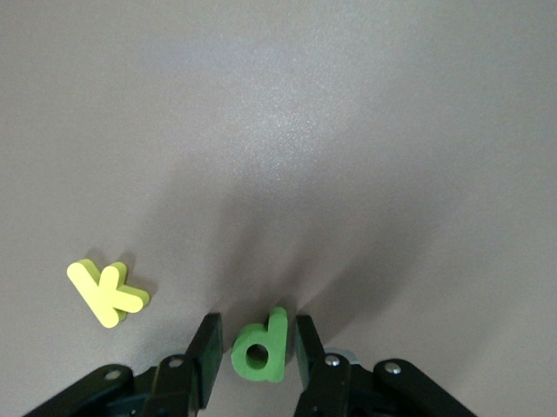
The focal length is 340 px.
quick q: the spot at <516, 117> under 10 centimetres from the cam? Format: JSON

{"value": false}

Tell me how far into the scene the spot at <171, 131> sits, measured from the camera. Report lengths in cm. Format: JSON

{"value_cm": 14.7}

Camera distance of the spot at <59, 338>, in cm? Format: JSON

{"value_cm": 15.8}

